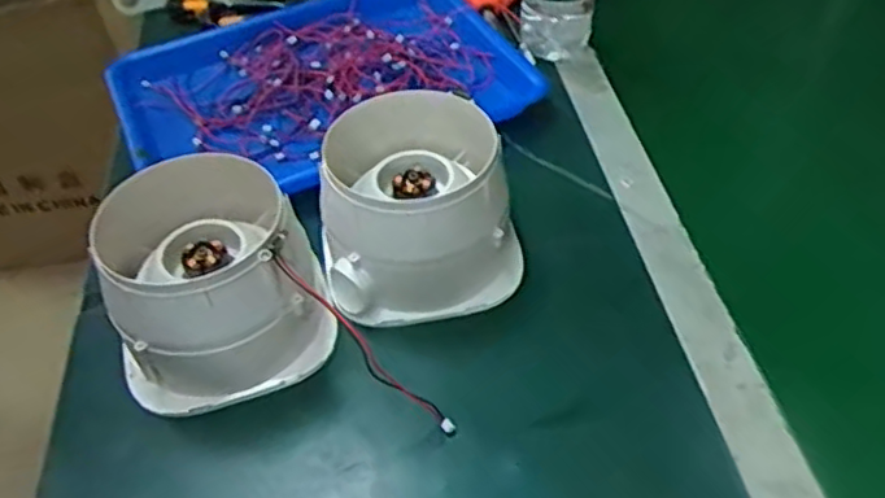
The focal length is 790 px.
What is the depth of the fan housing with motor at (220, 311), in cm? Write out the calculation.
Edge pixels: (170, 158), (247, 399)
Actual size ≈ 16.3 cm
Size in pixels = √((247 − 170)² + (399 − 158)²) = 253 px
Distance from the camera = focal length × actual size ÷ size in pixels = 790 × 16.3 ÷ 253 = 50.9 cm
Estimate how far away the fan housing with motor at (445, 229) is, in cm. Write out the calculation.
Edge pixels: (421, 89), (421, 322)
Actual size ≈ 16.0 cm
Size in pixels = 322 − 89 = 233 px
Distance from the camera = focal length × actual size ÷ size in pixels = 790 × 16.0 ÷ 233 = 54.2 cm
